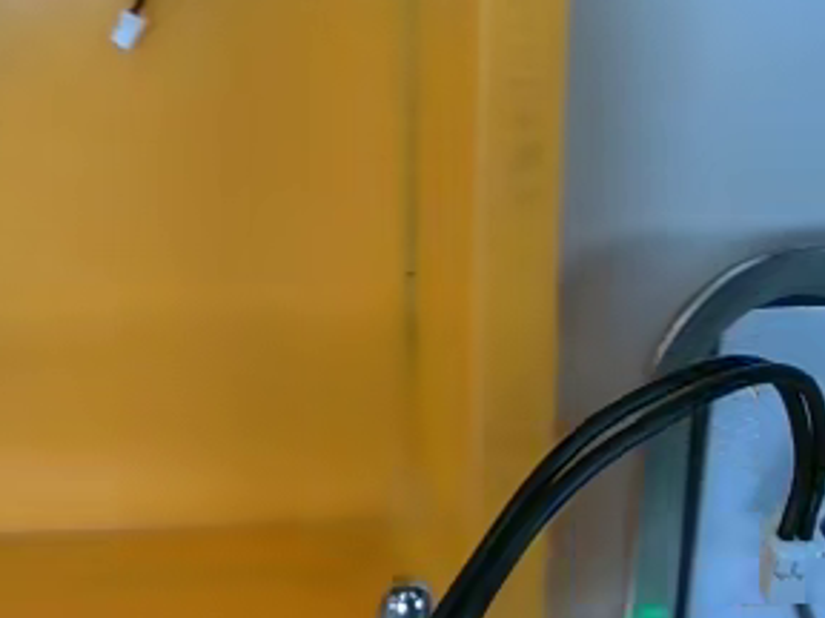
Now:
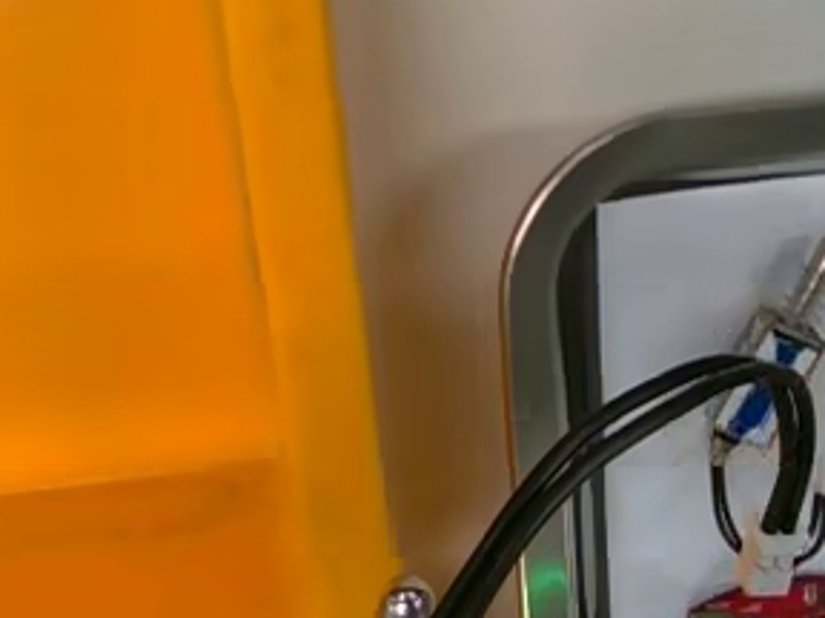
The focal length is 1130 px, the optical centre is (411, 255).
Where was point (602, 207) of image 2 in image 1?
[738, 318]
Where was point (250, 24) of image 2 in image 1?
[501, 143]
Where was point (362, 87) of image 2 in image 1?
hidden
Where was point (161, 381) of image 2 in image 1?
[302, 435]
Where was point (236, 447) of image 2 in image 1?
[362, 502]
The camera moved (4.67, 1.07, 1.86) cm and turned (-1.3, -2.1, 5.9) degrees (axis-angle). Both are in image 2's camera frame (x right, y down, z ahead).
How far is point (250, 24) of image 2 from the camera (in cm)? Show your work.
Same point in image 1: (501, 143)
Lens distortion: small
Corrected for the turn = (501, 143) rotated by (1.3, 2.1, -5.9) degrees = (530, 106)
Parallax in x = 530 − 250 = 280 px
Pixels from centre = 530 − 411 = 119 px
Depth = (focal length × move right − pixels from centre × move ahead) ÷ parallax = (1130 × 4.67 − 119 × 1.86) ÷ 280 = (5277.1 − 221.34) ÷ 280 = 5055.76 ÷ 280 = 18.1 cm
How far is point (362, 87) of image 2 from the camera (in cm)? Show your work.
Same point in image 1: hidden, so can't triangulate
Depth by eye ≈ 25.3 cm
